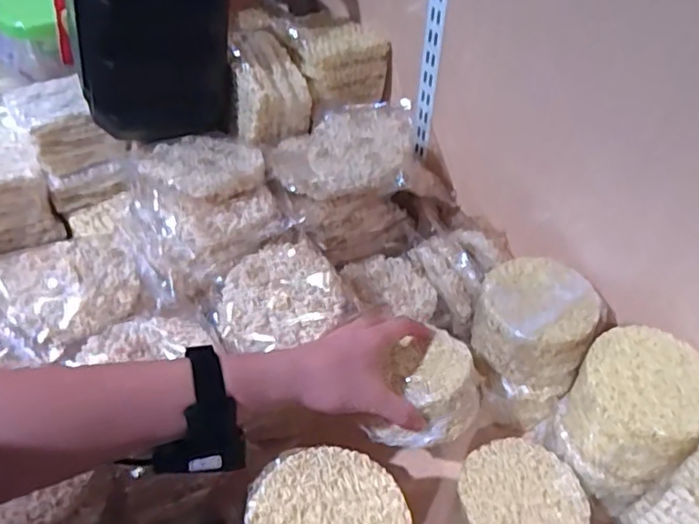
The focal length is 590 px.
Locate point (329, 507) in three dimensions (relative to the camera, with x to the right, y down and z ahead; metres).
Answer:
(-0.014, 0.178, 0.430)

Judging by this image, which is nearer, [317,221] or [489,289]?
[489,289]

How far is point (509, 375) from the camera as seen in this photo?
0.60 metres

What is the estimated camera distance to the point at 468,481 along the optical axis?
0.53 meters

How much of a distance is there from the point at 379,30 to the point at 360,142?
181 millimetres

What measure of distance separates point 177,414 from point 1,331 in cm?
23.3

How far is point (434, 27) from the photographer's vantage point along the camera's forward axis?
660mm

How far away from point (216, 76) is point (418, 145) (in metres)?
0.27

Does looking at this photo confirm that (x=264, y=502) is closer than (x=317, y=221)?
Yes

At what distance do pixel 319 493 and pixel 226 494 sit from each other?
17.5cm

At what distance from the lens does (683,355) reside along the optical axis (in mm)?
521

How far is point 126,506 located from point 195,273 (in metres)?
0.22

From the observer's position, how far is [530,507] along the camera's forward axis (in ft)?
1.68

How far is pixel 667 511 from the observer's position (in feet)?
1.38

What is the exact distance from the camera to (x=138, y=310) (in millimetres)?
594

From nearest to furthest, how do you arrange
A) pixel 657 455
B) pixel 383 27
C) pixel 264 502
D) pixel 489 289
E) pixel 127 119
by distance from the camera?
pixel 264 502
pixel 657 455
pixel 489 289
pixel 127 119
pixel 383 27

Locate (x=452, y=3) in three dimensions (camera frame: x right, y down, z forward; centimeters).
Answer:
(11.3, -28.2, 64.1)

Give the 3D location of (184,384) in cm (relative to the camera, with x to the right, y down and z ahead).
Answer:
(-11.9, 8.8, 43.6)

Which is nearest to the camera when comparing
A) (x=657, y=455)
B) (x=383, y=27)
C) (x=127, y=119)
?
(x=657, y=455)

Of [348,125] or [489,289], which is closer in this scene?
[489,289]

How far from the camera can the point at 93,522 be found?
0.52m

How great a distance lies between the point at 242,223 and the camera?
0.60 m

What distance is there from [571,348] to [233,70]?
47.9cm
